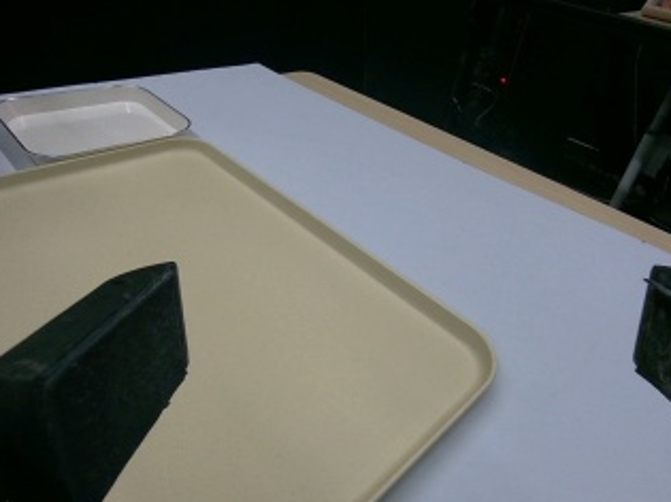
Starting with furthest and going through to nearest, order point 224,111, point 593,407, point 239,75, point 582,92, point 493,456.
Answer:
point 582,92 → point 239,75 → point 224,111 → point 593,407 → point 493,456

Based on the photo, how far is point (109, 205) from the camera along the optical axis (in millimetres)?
386

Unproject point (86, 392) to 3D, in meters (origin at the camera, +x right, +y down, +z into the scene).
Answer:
(-0.033, 0.019, 0.063)

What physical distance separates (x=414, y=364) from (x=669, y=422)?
0.153 m

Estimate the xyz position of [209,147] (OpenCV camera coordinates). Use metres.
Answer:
(-0.121, -0.101, 0.460)

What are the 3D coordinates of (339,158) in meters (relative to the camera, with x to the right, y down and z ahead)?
(0.005, -0.099, 0.495)

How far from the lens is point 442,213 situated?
0.423m

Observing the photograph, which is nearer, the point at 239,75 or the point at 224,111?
the point at 224,111

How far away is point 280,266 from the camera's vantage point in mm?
340

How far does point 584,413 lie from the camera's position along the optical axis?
0.849 feet

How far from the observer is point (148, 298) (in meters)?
0.078

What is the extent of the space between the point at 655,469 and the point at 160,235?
1.152 ft

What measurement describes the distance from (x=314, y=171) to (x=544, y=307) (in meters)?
0.253

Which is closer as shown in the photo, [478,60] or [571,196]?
[571,196]

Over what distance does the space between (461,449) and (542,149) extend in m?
1.981

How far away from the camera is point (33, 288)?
0.305 metres

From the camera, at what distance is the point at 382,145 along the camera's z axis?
0.531 meters

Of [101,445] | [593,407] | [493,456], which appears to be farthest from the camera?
[593,407]

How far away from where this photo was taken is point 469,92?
197.7 cm

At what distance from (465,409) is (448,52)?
1.871 metres

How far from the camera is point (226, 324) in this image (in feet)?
0.962

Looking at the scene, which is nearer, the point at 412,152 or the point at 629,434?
the point at 629,434

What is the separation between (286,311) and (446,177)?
0.846ft
